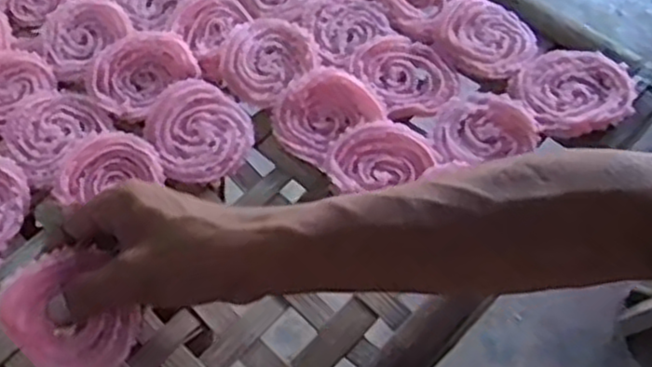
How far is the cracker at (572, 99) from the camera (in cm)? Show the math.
Endpoints: (508, 93), (637, 93)
True size ≈ 9.7 cm
Size in the image = 637 - 508 = 129 px
Focal length ≈ 740 px
Distance = focal length × true size / size in the image = 740 × 9.7 / 129 = 55.6 cm
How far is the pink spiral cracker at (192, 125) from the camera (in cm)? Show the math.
Endpoints: (143, 131), (254, 131)
True size ≈ 8.0 cm
Size in the image = 254 - 143 = 111 px
Distance = focal length × true size / size in the image = 740 × 8.0 / 111 = 53.3 cm
